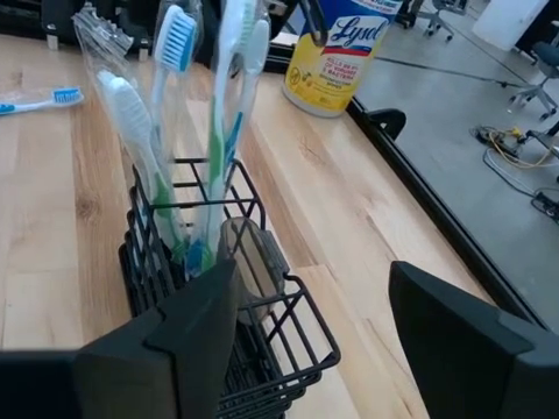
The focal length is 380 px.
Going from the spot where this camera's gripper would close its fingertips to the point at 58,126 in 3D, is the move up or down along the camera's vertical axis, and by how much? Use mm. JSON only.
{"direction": "up", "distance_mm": 103}

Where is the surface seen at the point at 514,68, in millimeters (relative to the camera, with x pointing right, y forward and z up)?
(3215, 5140, 1938)

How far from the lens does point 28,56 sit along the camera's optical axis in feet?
1.436

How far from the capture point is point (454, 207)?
7.547ft

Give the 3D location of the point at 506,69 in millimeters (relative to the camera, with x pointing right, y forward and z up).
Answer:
(3045, 5046, 1886)

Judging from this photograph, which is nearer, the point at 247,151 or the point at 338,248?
the point at 338,248

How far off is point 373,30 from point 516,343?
1.660 ft

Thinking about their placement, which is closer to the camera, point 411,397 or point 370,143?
point 411,397

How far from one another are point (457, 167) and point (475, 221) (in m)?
0.597

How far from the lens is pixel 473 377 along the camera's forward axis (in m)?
0.067

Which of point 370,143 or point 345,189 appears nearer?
point 345,189

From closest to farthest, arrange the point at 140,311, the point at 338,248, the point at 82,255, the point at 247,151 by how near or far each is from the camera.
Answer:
the point at 140,311 → the point at 82,255 → the point at 338,248 → the point at 247,151

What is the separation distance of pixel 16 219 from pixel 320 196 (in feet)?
0.972

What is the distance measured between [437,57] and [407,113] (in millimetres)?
1977

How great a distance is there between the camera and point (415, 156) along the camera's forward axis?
8.597ft

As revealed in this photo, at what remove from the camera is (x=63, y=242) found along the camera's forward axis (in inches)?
11.45

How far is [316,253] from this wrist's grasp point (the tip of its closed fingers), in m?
0.270

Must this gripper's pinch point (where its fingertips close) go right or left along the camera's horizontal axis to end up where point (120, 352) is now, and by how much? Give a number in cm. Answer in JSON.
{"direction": "left", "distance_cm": 3.5}

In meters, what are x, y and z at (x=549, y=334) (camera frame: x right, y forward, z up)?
(0.046, 0.063, -0.021)

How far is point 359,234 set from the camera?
1.374 feet

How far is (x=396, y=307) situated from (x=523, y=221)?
111.85 inches

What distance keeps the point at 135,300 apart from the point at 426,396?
232 mm

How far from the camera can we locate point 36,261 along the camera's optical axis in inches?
10.76

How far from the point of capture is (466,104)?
12.202 feet

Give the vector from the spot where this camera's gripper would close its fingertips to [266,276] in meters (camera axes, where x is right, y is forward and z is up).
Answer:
(-0.018, 0.121, -0.022)

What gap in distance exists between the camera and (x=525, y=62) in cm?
550.1

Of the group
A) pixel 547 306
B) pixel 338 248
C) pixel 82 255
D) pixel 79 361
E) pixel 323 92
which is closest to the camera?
pixel 79 361
